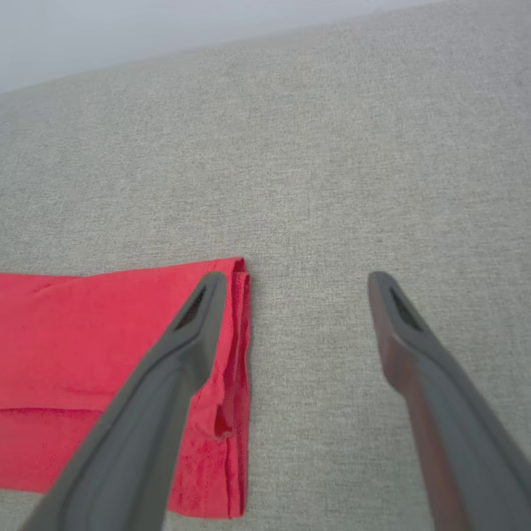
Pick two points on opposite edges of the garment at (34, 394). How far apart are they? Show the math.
Real size ≈ 14.6 cm
Edges: (33, 491), (36, 275)
Size in the image = √((36 − 33)² + (491 − 275)²) = 216 px
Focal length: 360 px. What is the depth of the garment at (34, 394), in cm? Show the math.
Depth = focal length × real size ÷ size in the image = 360 × 14.6 ÷ 216 = 24.3 cm
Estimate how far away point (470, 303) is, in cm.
20.5
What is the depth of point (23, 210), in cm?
31.2
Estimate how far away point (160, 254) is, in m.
0.257
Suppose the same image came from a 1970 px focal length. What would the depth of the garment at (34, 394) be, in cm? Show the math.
Depth = focal length × real size ÷ size in the image = 1970 × 14.6 ÷ 216 = 133.2 cm
